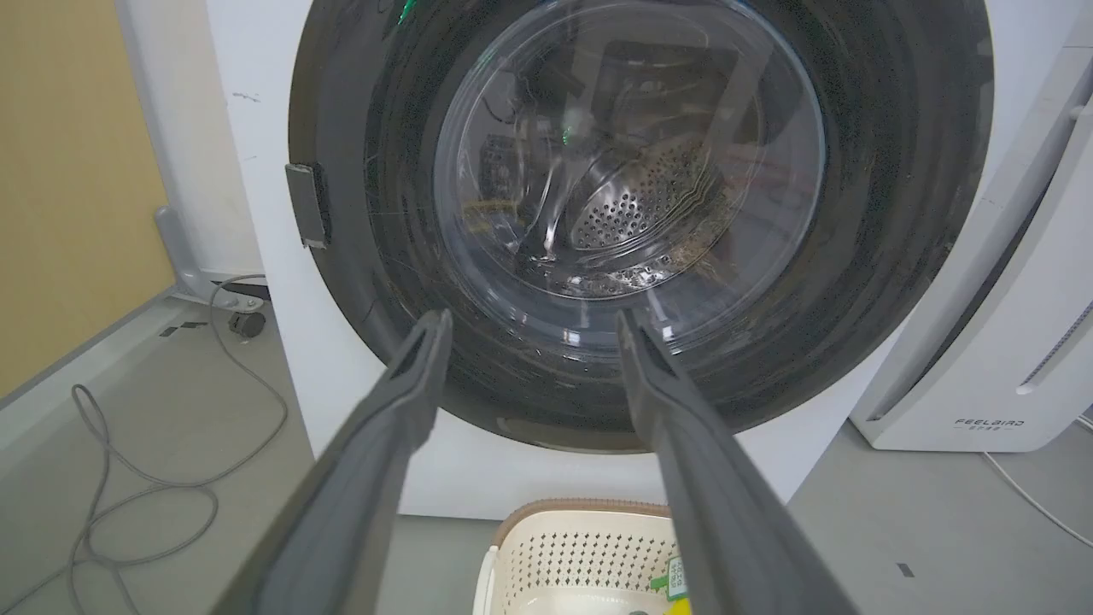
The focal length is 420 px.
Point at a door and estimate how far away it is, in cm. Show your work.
Location: (879, 213)
Edges: (298, 226), (961, 226)
Apparent size = 961 − 298 = 663 px
Real size ≈ 48.8 cm
Depth = focal length × real size ÷ apparent size = 420 × 48.8 ÷ 663 = 30.9 cm
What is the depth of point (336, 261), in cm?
33.4
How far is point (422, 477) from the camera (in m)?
0.52
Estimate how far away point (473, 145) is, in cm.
34.9
